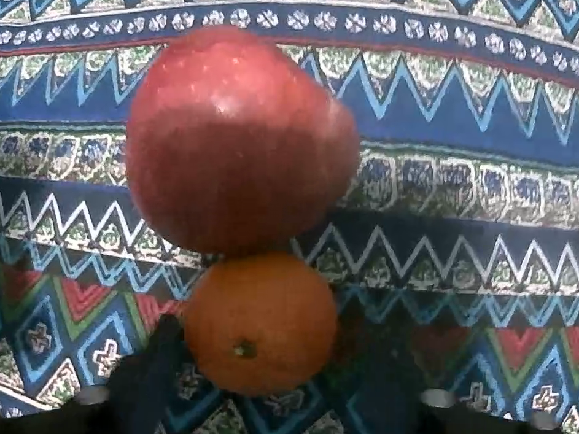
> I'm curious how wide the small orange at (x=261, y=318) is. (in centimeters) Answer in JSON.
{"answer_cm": 4.3}
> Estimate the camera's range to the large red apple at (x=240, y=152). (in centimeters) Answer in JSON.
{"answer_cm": 8.4}
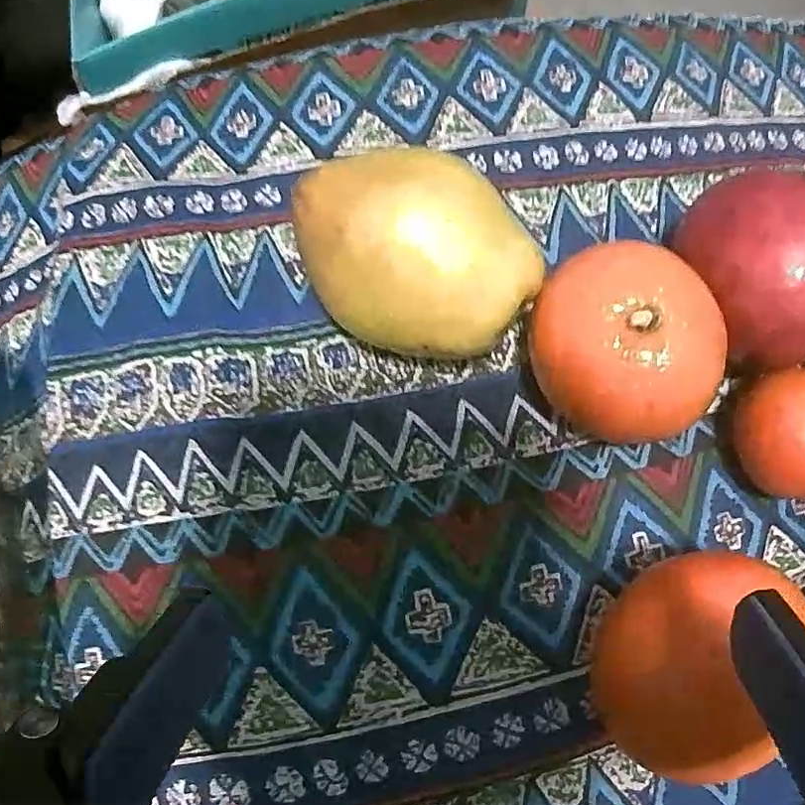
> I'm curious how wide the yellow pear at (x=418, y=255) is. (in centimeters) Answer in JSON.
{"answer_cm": 6.3}
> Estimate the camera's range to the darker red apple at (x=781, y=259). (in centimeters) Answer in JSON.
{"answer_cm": 16.4}
